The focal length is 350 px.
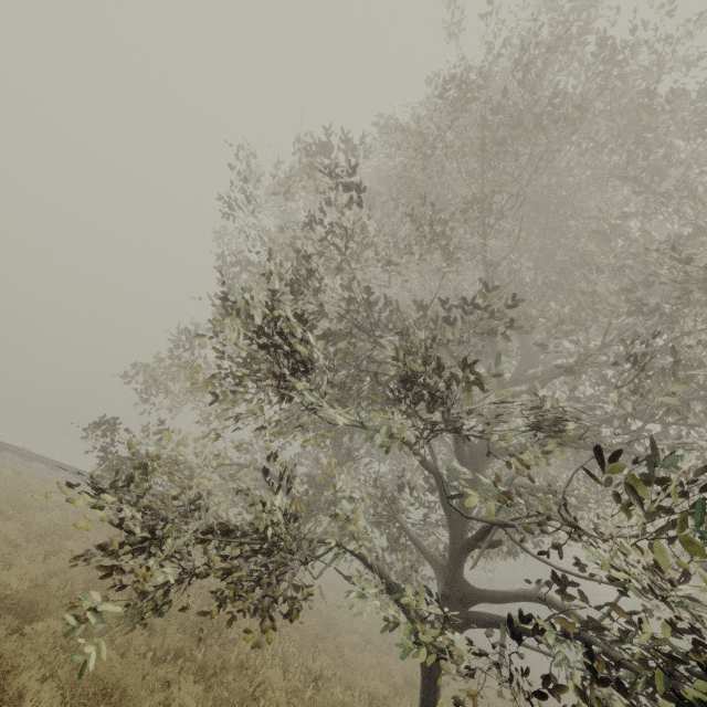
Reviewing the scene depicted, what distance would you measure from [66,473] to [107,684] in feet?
57.9

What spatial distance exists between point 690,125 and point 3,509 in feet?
59.5

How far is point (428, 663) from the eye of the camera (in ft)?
13.3

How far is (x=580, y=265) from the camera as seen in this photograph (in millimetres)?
8648

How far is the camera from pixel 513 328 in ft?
16.4

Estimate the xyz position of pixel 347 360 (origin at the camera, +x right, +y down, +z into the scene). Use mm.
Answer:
(-105, 124, 6125)

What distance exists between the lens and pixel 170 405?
1152 centimetres

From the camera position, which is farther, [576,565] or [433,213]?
[433,213]

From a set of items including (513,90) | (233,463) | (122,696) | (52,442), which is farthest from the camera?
(52,442)

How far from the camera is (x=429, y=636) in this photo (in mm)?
3854

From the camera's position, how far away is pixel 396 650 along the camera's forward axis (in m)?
14.6

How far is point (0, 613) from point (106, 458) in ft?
15.1

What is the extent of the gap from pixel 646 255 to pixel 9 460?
75.7 feet

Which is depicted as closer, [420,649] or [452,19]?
[420,649]

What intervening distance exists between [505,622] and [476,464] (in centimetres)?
257

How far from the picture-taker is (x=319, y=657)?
8.73 meters

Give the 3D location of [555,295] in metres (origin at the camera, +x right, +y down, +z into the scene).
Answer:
(4.86, -1.40, 8.52)

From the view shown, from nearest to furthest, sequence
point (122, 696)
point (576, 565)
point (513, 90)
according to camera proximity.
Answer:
point (576, 565), point (122, 696), point (513, 90)

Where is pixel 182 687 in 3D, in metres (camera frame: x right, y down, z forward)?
(-2.34, 4.59, 4.85)

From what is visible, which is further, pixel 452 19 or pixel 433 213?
pixel 452 19

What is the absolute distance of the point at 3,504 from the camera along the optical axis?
9.24m

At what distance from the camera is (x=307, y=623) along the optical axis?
12617 millimetres

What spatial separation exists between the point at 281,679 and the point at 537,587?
4.87 m
